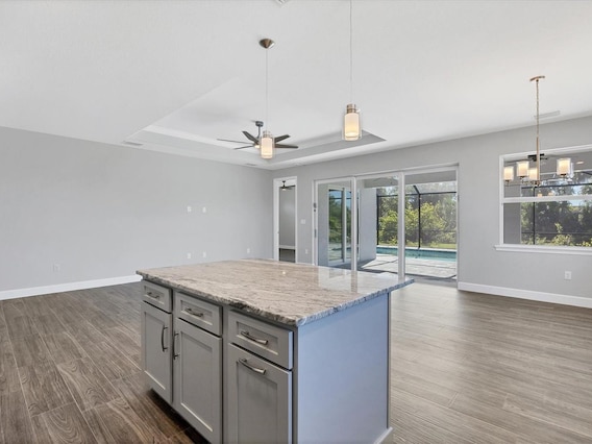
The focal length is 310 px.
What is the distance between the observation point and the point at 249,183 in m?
7.95

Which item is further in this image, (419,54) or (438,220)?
(438,220)

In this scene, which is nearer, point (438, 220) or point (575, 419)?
point (575, 419)

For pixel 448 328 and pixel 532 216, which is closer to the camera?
pixel 448 328

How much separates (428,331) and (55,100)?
497 cm

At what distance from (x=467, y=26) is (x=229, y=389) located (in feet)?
9.41

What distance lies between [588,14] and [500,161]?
2941 mm

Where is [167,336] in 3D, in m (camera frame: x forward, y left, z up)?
(1.90, 0.78, -0.70)

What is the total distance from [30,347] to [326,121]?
461 centimetres

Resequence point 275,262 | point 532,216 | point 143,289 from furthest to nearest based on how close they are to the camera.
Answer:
point 532,216 > point 275,262 > point 143,289

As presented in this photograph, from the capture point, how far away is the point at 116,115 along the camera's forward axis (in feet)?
13.5

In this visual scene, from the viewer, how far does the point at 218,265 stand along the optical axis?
2445 mm

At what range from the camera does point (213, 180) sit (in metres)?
7.24

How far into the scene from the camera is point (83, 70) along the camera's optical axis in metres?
2.91

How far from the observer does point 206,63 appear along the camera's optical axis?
2.76 meters

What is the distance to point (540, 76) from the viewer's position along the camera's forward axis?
300cm

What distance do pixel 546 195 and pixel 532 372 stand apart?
10.5 ft

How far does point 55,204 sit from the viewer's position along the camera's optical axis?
17.1ft

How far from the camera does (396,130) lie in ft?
15.8

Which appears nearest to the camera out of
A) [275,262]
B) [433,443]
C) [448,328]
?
[433,443]

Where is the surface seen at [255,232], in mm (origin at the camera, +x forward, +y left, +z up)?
(8163, 1048, -288)

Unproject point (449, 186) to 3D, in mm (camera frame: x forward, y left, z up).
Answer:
(5453, -2775, 648)

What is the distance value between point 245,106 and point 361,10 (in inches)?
100
